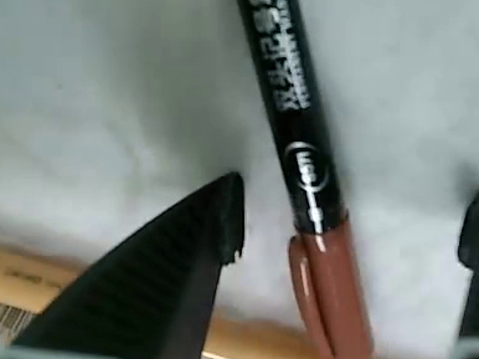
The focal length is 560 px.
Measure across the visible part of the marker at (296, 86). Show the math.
Real size ≈ 1.3 cm
Endpoints: (262, 93), (316, 82)
Apparent size = sqrt((316 - 262)^2 + (93 - 82)^2) = 55 px
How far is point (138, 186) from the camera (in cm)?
15.6
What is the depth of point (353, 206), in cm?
14.7
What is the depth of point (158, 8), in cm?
13.1
